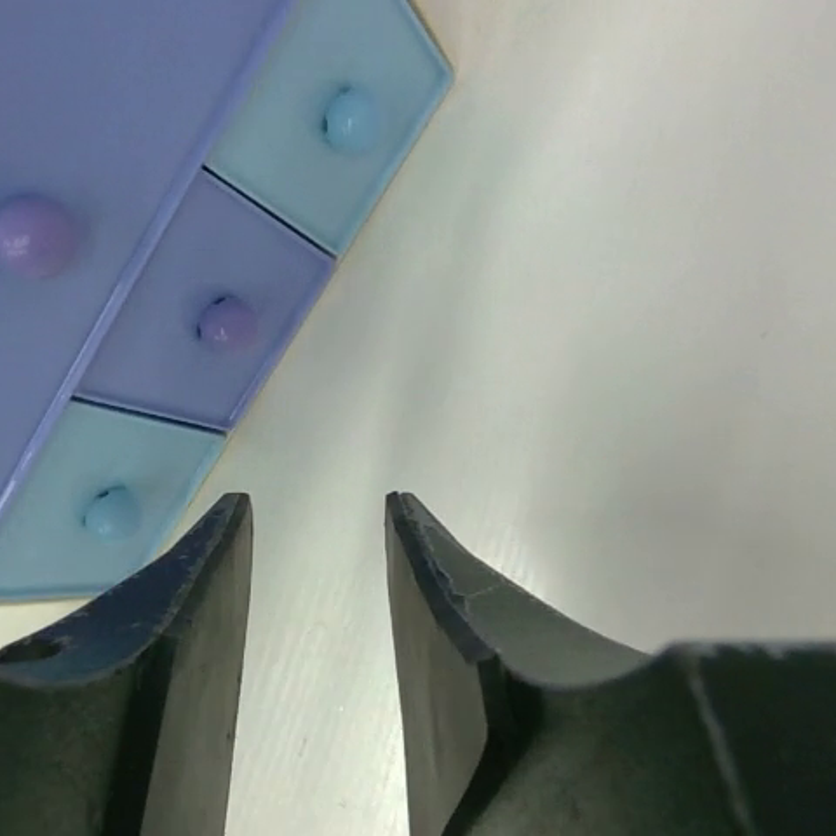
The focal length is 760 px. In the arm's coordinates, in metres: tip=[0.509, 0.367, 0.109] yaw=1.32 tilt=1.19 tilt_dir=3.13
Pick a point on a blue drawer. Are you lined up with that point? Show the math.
Blue drawer: pixel (58, 103)
Where the gripper would land if lowered straight down: (470, 539)
Error right in the picture ≈ -0.046 m
Error up in the picture ≈ 0.086 m
Picture right, in the arm's axes = (cos(yaw), sin(yaw)) = (cos(1.32), sin(1.32)) = (0.248, 0.969)
Picture up, in the arm's axes = (-sin(yaw), cos(yaw)) = (-0.969, 0.248)
Move = error right × picture right + error up × picture up = -0.046 × (0.248, 0.969) + 0.086 × (-0.969, 0.248) = (-0.095, -0.023) m
New position = tip + move = (0.509, 0.367) + (-0.095, -0.023) = (0.414, 0.344) m
Distance to move = √((-0.095)² + (-0.023)²) = 0.098 m
Lined up (within 0.02 m)? 0.098 ≥ 0.02, so no
